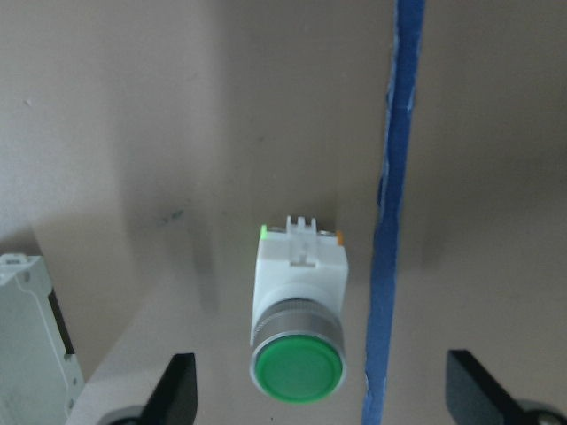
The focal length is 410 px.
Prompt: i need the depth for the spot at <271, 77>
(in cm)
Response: 14.0 centimeters or so.

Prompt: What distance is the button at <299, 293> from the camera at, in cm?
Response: 12.6 centimeters.

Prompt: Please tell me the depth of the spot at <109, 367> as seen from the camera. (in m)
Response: It's roughly 0.195 meters from the lens.

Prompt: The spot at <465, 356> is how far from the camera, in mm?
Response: Roughly 137 millimeters.

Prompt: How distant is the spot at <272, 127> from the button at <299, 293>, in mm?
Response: That's roughly 60 millimeters.

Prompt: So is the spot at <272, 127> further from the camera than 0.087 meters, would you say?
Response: Yes

